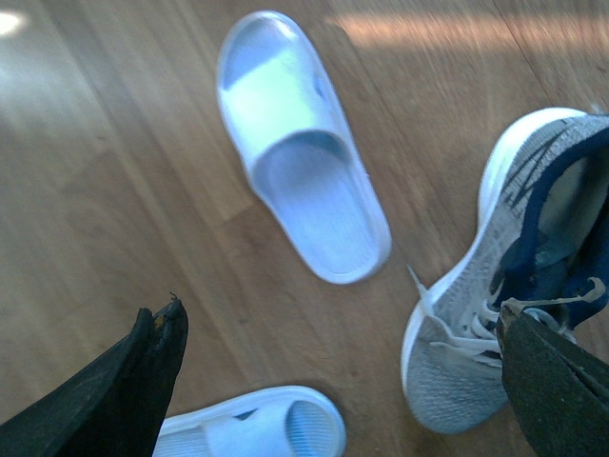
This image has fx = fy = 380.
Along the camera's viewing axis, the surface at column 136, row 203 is forty centimetres out.
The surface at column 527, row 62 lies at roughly twenty-nine centimetres from the camera.
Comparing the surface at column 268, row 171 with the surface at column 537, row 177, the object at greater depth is the surface at column 268, row 171.
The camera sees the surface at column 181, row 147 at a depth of thirty-eight centimetres.
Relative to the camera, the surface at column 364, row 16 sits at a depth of thirty-one centimetres.
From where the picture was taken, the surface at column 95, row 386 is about seven centimetres away.
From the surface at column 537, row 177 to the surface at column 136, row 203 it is thirty-six centimetres.
